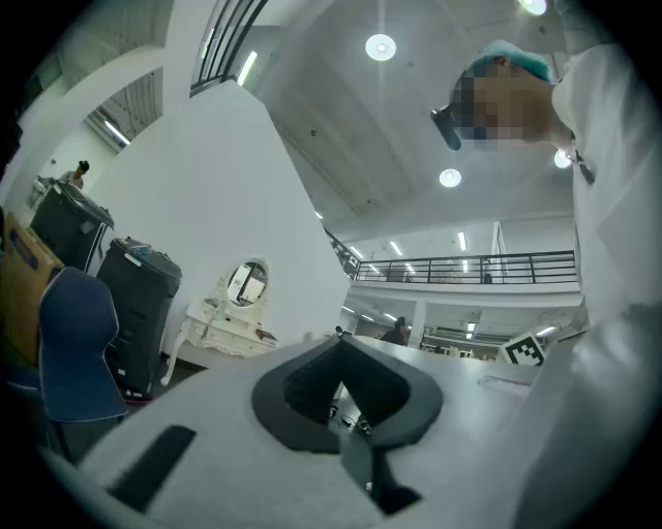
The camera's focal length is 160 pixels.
Question: The point at (461, 213) closer than the point at (311, 193)?
Answer: Yes.

Question: The point at (310, 319) closer than the point at (231, 305)?
Answer: No.

Question: The point at (262, 127) closer than the point at (405, 253)?
Answer: Yes.

Question: Could you tell me how far apart the point at (262, 127) and the point at (405, 253) really are? Tell me briefly.
Answer: Estimated: 19.9ft.

Question: how far away is the point at (354, 228) from the camera in this shot
Tell me briefly.
Answer: Roughly 21.4ft.

Question: Straight-line distance, the point at (311, 193) to the point at (461, 213)? Tell me briefly.
Answer: ~17.8ft

